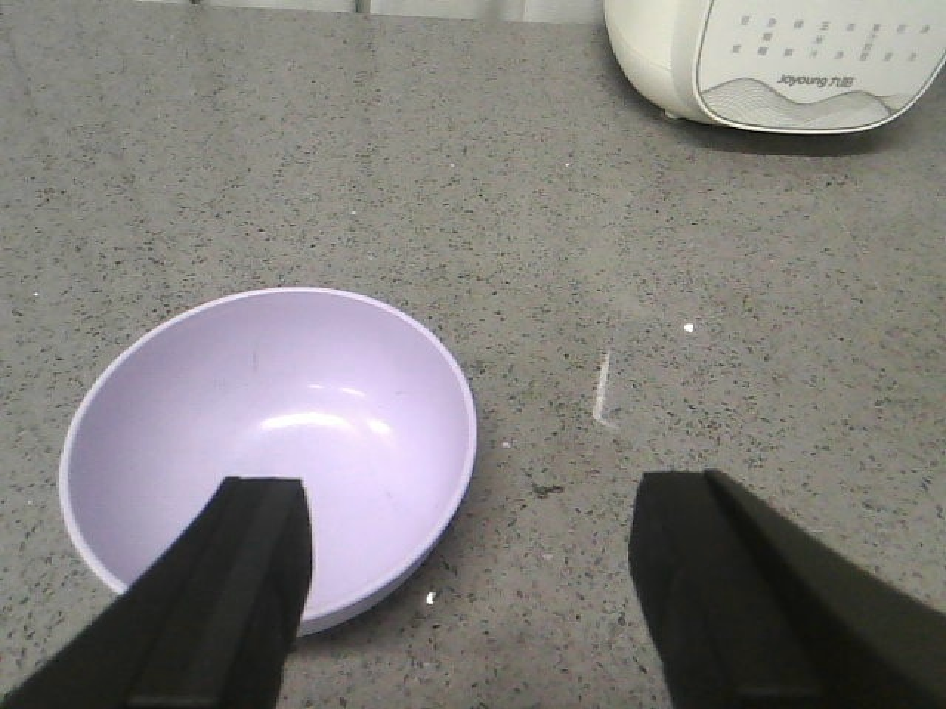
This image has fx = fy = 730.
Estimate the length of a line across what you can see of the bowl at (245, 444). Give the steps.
Real span ≈ 13.4 cm
Edge pixels: (80, 407), (463, 494)
Span in the image = √((463 - 80)² + (494 - 407)²) = 393 px
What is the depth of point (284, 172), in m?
0.448
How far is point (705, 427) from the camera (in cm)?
33.2
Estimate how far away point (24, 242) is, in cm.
39.3
